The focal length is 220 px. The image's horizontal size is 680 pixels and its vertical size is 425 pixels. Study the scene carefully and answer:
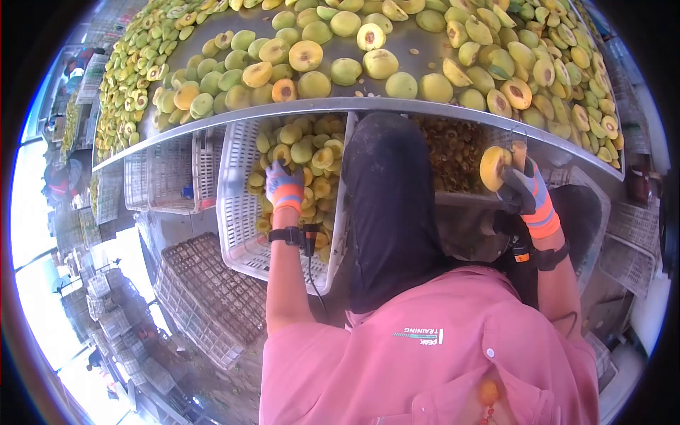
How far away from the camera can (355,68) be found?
305 mm

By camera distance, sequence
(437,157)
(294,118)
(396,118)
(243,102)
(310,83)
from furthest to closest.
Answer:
(437,157) > (294,118) > (243,102) > (310,83) > (396,118)

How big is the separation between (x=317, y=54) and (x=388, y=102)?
6.54 inches

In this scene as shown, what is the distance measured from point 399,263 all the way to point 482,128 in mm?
646

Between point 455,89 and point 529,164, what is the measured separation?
0.189 meters

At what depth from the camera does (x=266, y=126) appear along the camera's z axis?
62.6 cm

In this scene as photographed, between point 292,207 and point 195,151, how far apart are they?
466 millimetres

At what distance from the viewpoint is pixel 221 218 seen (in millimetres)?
577

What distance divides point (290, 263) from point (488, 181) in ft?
1.148

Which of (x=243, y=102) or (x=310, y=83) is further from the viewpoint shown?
(x=243, y=102)

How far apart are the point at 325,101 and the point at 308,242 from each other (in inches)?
11.12

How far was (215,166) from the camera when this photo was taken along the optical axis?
0.691 meters

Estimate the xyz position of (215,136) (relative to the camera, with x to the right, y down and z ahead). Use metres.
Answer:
(-0.492, -0.335, 0.672)

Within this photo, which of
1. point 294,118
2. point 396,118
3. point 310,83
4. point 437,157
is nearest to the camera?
point 396,118

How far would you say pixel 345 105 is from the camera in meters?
0.302

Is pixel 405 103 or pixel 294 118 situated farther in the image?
pixel 294 118

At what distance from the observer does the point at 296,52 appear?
0.298 metres

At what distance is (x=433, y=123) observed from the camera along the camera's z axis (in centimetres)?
64.4

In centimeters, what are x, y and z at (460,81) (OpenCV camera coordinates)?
(19.1, -23.9, 26.6)

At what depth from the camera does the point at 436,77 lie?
0.928 feet

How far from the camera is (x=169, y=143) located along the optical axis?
720 mm

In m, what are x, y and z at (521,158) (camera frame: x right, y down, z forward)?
(0.239, -0.090, 0.214)

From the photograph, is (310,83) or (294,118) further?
(294,118)
